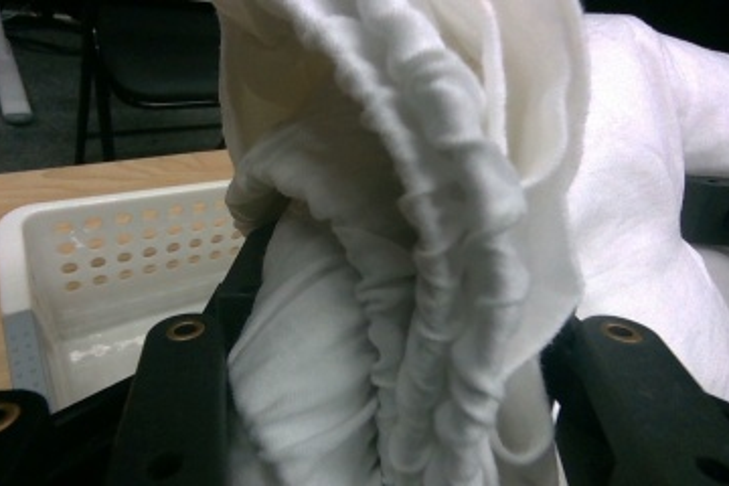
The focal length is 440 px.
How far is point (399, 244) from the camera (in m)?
0.068
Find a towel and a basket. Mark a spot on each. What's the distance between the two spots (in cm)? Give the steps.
Towel: at (406, 102), depth ≈ 5.7 cm
Basket: at (114, 260), depth ≈ 26.7 cm
Offset across the image ≈ 14.7 cm
Depth offset = 26.7 − 5.7 = 21.0 cm
Distance = √(offset across the image² + depth offset²) = √(14.7² + 21.0²) = 25.6 cm
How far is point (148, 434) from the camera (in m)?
0.052
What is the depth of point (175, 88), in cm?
83.5
